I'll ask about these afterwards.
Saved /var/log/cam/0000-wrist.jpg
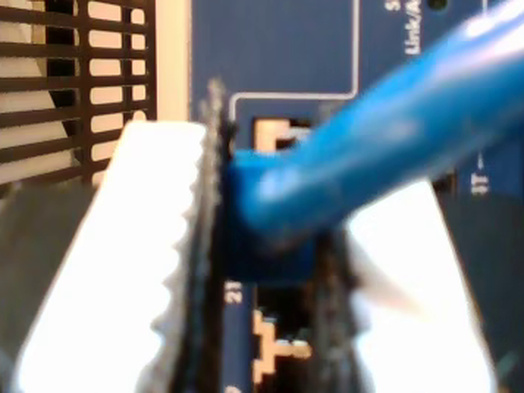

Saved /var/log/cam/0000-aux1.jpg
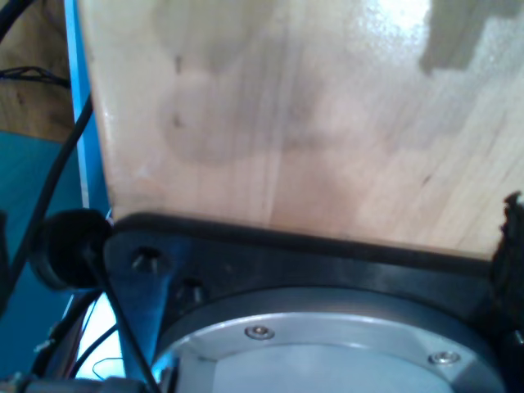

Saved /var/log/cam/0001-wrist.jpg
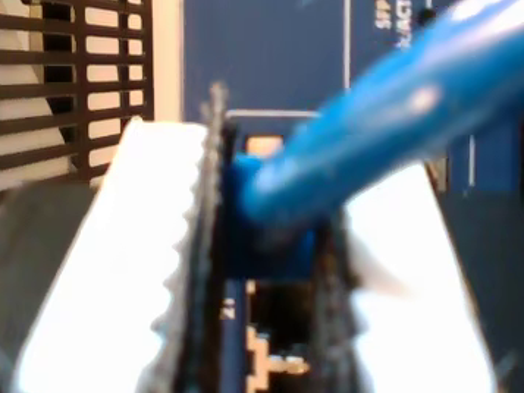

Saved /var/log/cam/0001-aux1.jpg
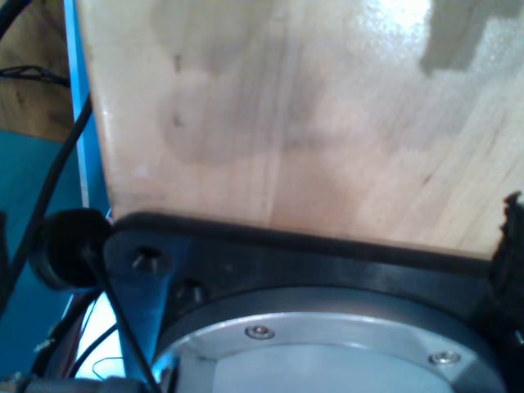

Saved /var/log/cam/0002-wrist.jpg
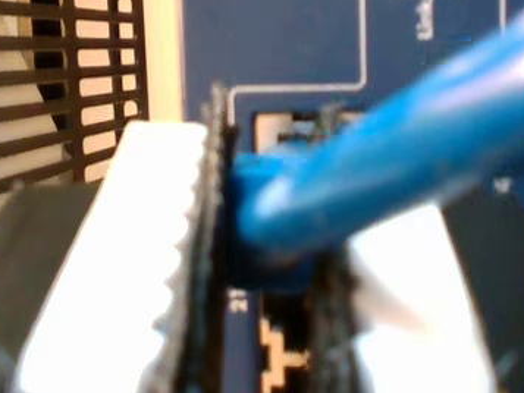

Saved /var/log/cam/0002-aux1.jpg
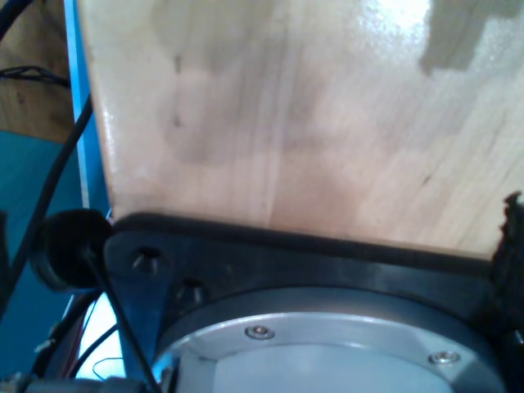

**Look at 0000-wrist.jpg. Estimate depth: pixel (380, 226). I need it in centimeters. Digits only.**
8.6

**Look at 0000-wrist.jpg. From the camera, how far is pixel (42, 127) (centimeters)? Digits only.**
38.3

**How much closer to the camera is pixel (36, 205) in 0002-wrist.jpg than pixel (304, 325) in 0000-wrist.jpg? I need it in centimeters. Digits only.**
2.7

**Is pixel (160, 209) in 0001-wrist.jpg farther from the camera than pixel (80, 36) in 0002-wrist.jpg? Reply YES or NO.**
NO

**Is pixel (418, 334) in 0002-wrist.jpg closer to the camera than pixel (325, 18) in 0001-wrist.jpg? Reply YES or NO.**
YES

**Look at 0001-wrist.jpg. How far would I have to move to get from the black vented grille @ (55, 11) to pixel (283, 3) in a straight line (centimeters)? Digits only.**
30.8

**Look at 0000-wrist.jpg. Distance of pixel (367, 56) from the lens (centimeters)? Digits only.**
10.7

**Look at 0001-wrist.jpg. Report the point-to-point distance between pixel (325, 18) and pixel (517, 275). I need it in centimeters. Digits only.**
4.4

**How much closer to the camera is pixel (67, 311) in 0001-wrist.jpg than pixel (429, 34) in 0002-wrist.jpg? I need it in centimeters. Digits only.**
2.3

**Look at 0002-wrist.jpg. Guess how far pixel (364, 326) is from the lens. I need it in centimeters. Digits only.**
7.2

